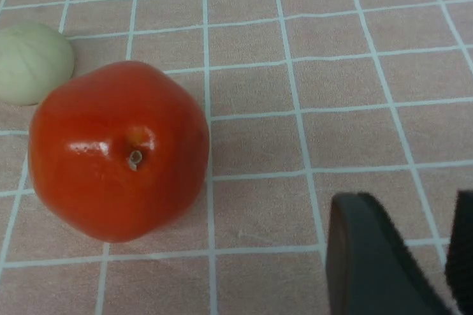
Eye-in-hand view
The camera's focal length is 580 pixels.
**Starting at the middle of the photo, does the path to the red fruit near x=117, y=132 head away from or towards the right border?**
Away from

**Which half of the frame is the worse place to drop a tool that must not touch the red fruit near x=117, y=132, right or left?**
Left

